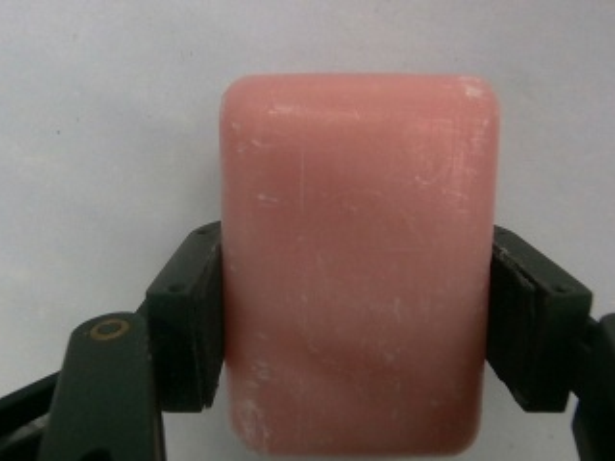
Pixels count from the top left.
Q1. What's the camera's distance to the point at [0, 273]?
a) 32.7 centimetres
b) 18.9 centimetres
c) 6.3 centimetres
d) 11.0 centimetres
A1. d) 11.0 centimetres

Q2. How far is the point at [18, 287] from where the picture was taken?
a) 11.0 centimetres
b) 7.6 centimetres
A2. a) 11.0 centimetres

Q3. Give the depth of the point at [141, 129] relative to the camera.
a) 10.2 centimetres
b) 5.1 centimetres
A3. a) 10.2 centimetres

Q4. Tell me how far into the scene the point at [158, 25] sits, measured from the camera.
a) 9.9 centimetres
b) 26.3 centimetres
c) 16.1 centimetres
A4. a) 9.9 centimetres

